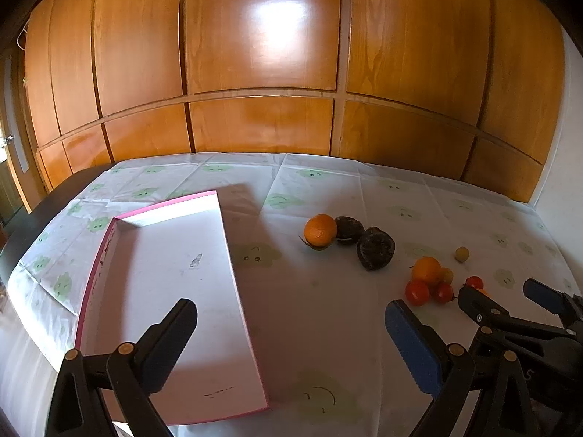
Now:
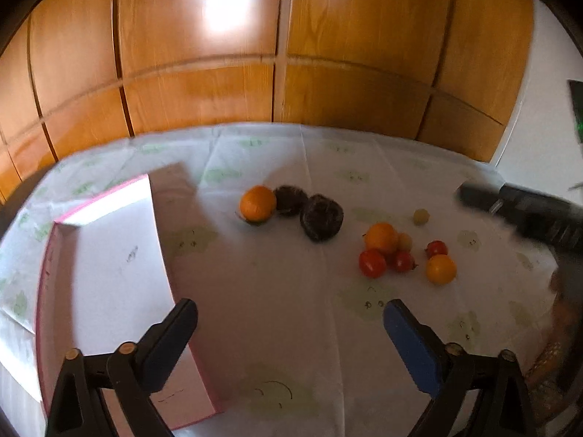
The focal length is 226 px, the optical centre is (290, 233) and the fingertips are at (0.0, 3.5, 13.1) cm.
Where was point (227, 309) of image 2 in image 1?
[288, 319]
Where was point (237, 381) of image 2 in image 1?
[289, 383]
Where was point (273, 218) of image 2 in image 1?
[333, 245]
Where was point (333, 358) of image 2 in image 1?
[377, 372]
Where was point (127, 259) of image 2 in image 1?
[190, 263]
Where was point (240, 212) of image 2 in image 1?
[304, 236]
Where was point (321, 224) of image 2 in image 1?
[375, 254]
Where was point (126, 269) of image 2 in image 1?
[188, 272]
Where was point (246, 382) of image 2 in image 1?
[297, 385]
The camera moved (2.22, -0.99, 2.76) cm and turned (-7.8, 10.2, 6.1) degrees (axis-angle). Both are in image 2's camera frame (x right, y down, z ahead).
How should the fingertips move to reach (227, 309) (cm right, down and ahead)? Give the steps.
Match in image 1: (288, 319)
Lens distortion: too large to triangulate
Estimated depth ≈ 18.6 cm
Right of the camera ≈ -5.6 cm
Down from the camera ≈ 6.7 cm
Offset = (right, down, depth) - fingertips = (-5.6, 6.7, 18.6) - (0.0, 3.5, 13.1) = (-5.6, 3.2, 5.5) cm
Is that point where the fingertips would close? no
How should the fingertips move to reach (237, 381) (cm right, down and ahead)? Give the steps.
Match in image 1: (289, 383)
Lens distortion: large, but it mostly cancels out here
Corrected for the turn = (289, 383) rotated by (7.8, -10.2, -6.1) degrees = (263, 345)
Shift in y = 345 - 381 = -36 px
Pixels from centre = 345 - 233 = 112 px
Depth = (focal length * move down - pixels from centre * move ahead) / shift = (226 * (-0.99) - 112 * 2.76) / (-36) = (-223.74 - 309.12) / (-36) = -532.86 / (-36) = 14.8 cm
Right of the camera ≈ -4.2 cm
Down from the camera ≈ 11.8 cm
Offset = (right, down, depth) - fingertips = (-4.2, 11.8, 14.8) - (0.0, 3.5, 13.1) = (-4.2, 8.3, 1.7) cm
Is that point where the fingertips would close? no
